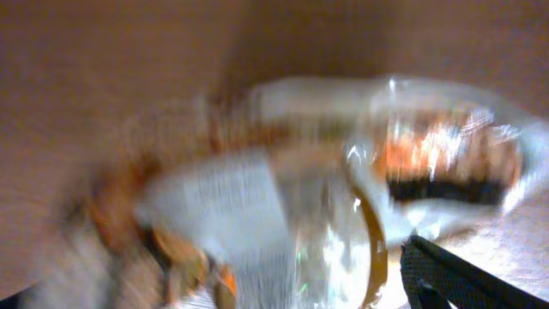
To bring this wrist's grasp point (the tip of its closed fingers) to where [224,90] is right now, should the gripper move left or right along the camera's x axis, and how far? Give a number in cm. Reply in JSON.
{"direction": "left", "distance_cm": 2.0}

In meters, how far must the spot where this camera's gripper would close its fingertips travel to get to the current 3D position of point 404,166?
0.062

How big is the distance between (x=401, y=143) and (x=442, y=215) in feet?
0.123

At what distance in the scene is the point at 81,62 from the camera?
0.115 metres

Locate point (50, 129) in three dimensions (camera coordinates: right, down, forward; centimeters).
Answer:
(-10.3, -1.2, 12.6)

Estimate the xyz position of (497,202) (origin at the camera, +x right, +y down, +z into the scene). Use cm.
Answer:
(9.5, 2.0, 11.7)

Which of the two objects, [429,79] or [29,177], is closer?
[429,79]

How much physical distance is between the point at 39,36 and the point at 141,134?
0.056 m

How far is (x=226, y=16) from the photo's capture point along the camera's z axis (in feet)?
0.346

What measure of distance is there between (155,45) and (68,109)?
0.169 feet

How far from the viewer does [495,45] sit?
0.101m

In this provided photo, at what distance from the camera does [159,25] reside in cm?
10.8

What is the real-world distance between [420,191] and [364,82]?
5.0 centimetres

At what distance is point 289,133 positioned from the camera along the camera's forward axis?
111 millimetres

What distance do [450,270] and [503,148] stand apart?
0.223ft

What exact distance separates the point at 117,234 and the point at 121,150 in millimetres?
38

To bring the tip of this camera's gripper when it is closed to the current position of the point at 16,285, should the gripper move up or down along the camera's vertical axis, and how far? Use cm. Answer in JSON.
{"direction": "down", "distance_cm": 4.1}

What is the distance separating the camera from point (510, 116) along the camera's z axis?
0.354 feet

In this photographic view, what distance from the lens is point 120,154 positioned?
125mm

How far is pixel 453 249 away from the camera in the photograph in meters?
0.127

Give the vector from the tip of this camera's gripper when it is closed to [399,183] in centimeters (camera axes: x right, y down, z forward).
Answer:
(5.1, -2.2, 1.7)

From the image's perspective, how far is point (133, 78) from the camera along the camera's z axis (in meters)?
0.116

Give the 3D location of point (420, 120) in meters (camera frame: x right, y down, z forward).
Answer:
(0.057, -0.013, 0.108)

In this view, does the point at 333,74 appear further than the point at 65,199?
No

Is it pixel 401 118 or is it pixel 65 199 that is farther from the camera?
pixel 65 199
